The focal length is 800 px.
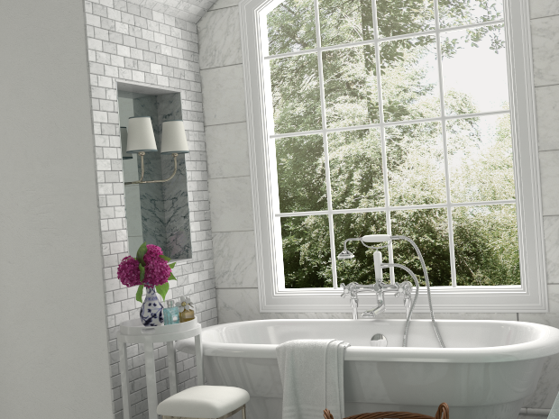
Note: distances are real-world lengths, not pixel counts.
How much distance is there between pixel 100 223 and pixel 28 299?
69 cm

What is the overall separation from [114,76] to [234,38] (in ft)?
3.51

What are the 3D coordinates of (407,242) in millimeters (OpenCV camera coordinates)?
(1622, 422, 10135)

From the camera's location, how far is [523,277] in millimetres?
4609

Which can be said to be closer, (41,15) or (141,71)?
(41,15)

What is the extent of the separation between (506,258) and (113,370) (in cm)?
639

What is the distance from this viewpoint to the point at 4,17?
4.59 meters

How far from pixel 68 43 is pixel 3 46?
1.56 feet

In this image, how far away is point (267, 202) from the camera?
5.27 metres

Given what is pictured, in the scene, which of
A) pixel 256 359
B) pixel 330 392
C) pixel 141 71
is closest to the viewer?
pixel 330 392

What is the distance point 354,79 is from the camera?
10336 millimetres

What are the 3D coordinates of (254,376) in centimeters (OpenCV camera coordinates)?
(-13, 88, 420)

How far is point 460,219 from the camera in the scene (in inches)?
388

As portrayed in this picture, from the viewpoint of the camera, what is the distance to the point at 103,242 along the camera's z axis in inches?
172

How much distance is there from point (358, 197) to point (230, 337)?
5.72 meters

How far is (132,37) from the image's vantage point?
15.6 ft

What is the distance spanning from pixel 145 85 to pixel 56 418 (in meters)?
2.03

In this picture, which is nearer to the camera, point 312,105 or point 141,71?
point 141,71

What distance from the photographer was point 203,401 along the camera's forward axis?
374 centimetres

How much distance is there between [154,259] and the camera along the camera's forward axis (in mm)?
4283

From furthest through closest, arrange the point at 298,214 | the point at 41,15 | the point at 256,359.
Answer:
the point at 298,214, the point at 41,15, the point at 256,359

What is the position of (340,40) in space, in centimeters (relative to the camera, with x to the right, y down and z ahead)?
(79, -220, 1040)

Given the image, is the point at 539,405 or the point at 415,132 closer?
the point at 539,405
